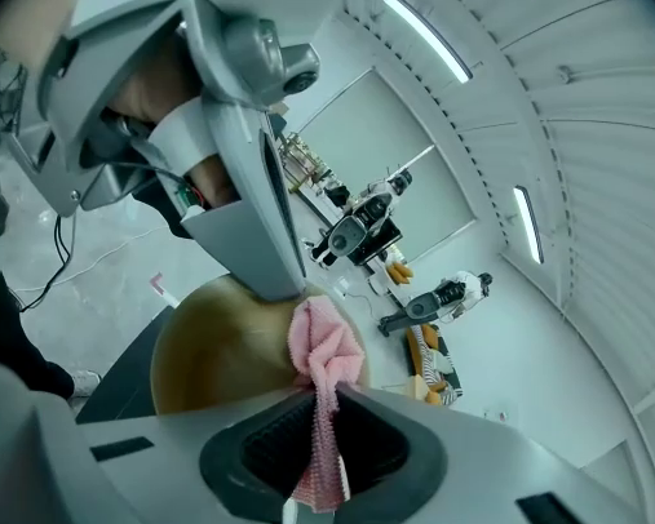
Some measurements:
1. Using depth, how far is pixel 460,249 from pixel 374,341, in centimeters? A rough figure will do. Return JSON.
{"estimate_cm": 289}
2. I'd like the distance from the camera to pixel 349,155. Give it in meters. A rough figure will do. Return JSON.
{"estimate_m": 3.34}
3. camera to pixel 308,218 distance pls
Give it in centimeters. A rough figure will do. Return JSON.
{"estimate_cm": 340}
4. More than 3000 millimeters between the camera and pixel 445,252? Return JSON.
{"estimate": true}
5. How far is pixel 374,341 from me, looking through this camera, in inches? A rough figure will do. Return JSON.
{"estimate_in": 97}
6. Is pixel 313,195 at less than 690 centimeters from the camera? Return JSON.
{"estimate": true}
